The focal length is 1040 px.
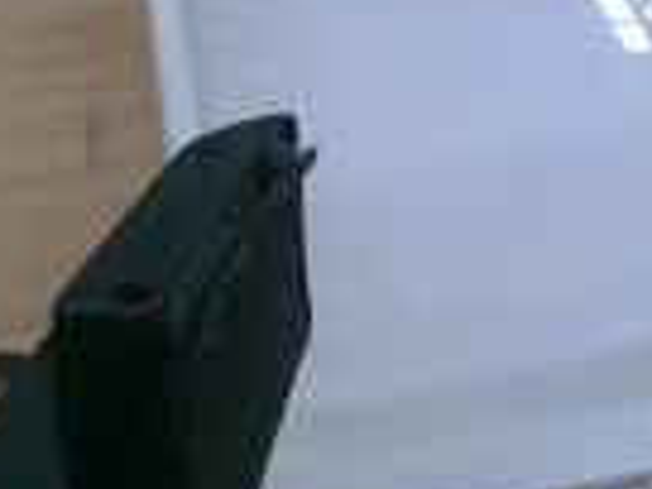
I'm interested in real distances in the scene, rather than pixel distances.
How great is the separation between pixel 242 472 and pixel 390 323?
0.167 meters

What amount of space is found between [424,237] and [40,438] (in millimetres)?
205

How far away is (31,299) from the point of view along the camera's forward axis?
258 millimetres

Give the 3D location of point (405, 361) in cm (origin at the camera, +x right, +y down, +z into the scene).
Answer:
(1.9, 2.7, 24.4)

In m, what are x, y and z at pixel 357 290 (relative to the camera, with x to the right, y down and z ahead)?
(0.008, 0.011, 0.257)

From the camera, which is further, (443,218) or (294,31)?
(294,31)

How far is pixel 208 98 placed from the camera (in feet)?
0.979

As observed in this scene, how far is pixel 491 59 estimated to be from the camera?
309 mm

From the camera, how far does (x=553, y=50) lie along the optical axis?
310 millimetres

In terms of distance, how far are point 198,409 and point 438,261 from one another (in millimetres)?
190

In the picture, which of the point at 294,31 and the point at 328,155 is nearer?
the point at 328,155

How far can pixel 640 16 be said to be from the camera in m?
0.321

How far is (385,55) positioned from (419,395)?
115 millimetres

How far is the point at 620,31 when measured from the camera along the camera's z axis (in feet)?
1.039

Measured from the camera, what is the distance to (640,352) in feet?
0.801

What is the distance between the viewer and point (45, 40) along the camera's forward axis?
1.035ft

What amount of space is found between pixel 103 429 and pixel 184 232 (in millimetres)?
15

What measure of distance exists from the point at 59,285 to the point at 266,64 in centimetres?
8.9

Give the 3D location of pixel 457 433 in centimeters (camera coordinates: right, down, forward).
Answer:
(3.0, 4.1, 23.2)

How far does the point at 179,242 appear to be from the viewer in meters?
0.079
